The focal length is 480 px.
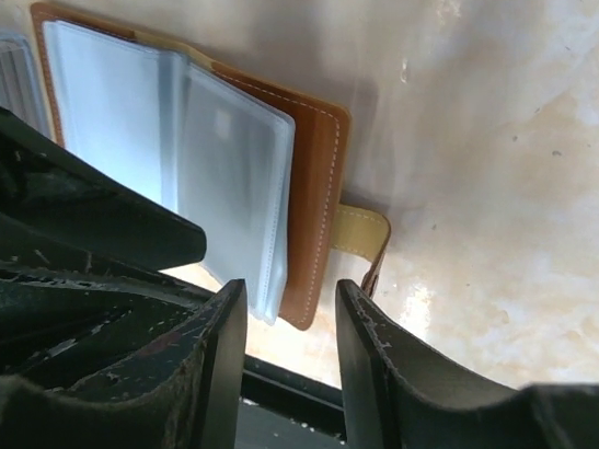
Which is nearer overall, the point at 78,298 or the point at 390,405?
the point at 390,405

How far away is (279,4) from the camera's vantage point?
0.16 metres

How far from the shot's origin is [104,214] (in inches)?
5.90

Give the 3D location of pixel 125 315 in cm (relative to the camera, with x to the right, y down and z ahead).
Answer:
(-4.8, 2.5, 13.1)

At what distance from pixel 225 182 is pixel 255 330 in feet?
0.32

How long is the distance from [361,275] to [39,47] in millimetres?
179

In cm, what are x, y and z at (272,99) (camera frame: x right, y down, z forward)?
(-0.9, -4.2, 15.9)

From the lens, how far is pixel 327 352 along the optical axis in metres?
0.23

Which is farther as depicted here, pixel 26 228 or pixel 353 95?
pixel 353 95

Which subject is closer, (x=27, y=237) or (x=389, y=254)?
(x=27, y=237)

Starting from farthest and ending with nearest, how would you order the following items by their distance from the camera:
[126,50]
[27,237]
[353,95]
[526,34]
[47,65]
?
[47,65] → [126,50] → [353,95] → [526,34] → [27,237]

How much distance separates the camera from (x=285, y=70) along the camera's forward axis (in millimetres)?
170

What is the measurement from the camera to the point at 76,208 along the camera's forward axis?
0.14 m

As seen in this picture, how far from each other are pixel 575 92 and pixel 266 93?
3.70 inches

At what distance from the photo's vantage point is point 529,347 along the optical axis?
0.587ft

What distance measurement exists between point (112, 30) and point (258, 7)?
7.1 centimetres

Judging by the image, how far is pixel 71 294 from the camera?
4.67 inches

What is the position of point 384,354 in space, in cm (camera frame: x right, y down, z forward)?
(1.6, 2.4, 8.7)

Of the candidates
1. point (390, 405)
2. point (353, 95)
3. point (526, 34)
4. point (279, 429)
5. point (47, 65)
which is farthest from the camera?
point (279, 429)

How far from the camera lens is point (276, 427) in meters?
0.28

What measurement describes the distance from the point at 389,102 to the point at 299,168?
0.123ft

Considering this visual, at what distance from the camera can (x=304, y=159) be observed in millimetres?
161

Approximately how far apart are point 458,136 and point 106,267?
11.3 centimetres
